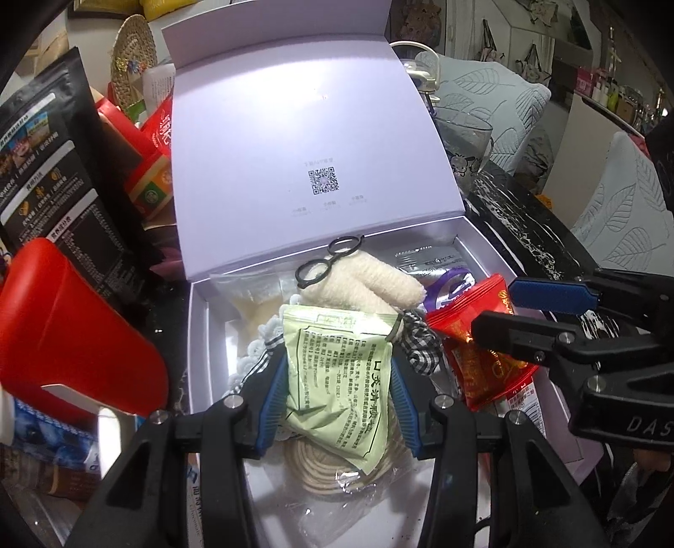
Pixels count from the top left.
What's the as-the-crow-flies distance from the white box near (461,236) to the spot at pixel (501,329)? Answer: 13 cm.
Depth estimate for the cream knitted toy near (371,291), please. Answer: 13 cm.
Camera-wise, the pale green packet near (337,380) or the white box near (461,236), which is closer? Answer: The pale green packet.
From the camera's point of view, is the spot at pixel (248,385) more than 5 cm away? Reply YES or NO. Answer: YES.
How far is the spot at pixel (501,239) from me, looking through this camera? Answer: 26 cm.
